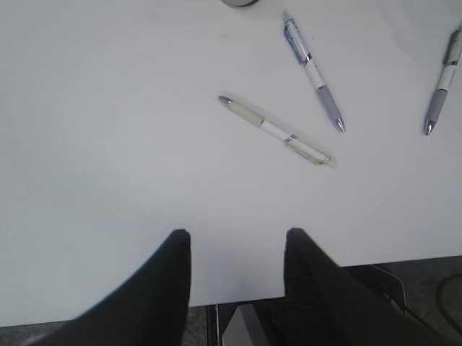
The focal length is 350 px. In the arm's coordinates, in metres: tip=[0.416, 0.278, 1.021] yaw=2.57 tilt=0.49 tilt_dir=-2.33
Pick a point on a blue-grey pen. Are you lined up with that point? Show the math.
Blue-grey pen: pixel (292, 34)
Going straight down, the gripper lands at: (209, 218)
Gap right in the image ≈ 0.087 m
Gap up in the image ≈ 0.201 m
Image right, in the arm's axes = (cos(yaw), sin(yaw)) = (cos(2.57), sin(2.57)) = (-0.841, 0.541)
Image up, in the arm's axes = (-sin(yaw), cos(yaw)) = (-0.541, -0.841)
Move = gap right × image right + gap up × image up = 0.087 × (-0.841, 0.541) + 0.201 × (-0.541, -0.841) = (-0.182, -0.122) m
Target = tip + move = (0.416, 0.278) + (-0.182, -0.122) = (0.234, 0.156) m
Length of the move = √((-0.182)² + (-0.122)²) = 0.219 m
Lined up (within 0.02 m)? 0.219 ≥ 0.02, so no
